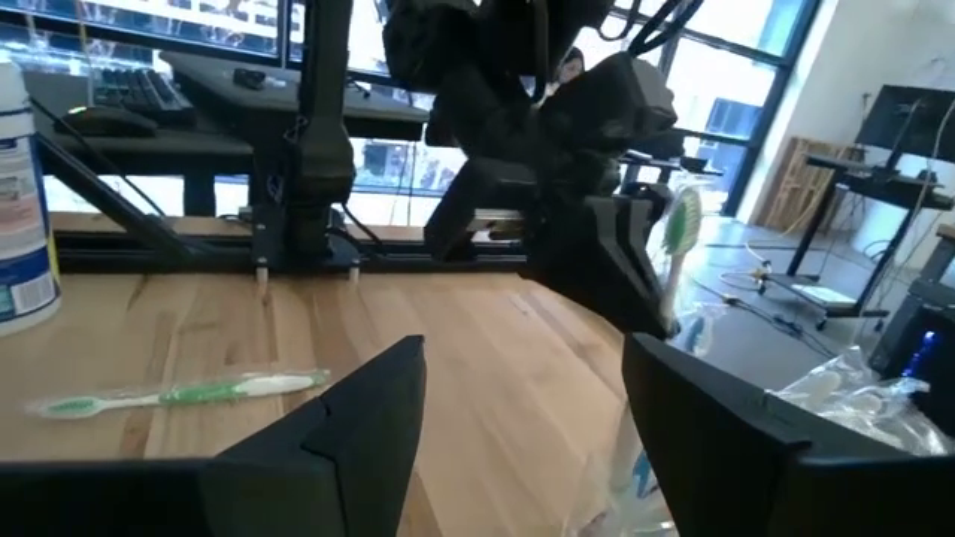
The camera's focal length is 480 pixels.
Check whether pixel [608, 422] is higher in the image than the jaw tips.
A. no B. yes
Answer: A.
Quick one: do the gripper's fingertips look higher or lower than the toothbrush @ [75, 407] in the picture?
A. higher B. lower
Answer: A.
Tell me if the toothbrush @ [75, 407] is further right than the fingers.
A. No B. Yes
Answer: A.
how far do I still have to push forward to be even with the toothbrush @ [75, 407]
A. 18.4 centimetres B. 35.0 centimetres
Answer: A.
